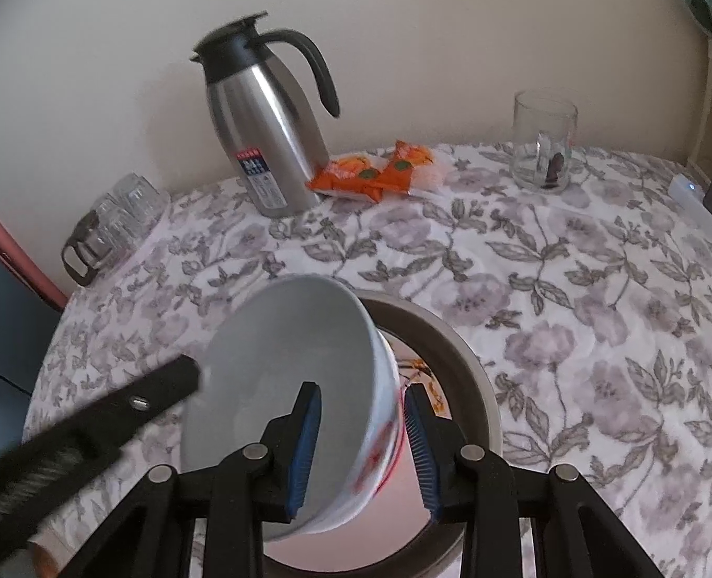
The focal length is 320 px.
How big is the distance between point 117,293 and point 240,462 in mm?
565

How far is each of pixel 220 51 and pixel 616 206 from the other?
1.693ft

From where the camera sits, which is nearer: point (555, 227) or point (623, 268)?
point (623, 268)

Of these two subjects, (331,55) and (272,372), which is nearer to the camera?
(272,372)

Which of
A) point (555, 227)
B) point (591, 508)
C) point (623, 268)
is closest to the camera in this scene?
point (591, 508)

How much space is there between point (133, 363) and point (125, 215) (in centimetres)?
29.4

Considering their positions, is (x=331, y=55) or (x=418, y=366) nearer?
(x=418, y=366)

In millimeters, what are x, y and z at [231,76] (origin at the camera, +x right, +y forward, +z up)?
(-141, 289, 245)

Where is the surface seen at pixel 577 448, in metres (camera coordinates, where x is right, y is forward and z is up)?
(0.176, 0.187, -0.123)

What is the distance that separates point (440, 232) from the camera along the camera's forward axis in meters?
0.348

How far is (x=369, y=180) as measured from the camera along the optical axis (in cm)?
38.7

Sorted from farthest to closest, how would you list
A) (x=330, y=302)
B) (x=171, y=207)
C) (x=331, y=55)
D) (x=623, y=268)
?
1. (x=171, y=207)
2. (x=331, y=55)
3. (x=623, y=268)
4. (x=330, y=302)

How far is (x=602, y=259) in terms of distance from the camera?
0.901 ft

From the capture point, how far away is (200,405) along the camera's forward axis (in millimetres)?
140

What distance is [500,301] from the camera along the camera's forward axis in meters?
0.282

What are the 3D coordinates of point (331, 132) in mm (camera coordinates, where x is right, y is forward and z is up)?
(-42, 502, 268)

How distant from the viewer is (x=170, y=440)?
278 mm

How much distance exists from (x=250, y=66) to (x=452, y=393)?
0.381 meters

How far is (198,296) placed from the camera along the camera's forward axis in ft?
1.286

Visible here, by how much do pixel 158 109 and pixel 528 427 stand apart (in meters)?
0.737

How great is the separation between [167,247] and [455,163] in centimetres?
49.0

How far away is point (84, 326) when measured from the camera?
1.460 feet

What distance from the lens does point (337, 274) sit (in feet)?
1.153
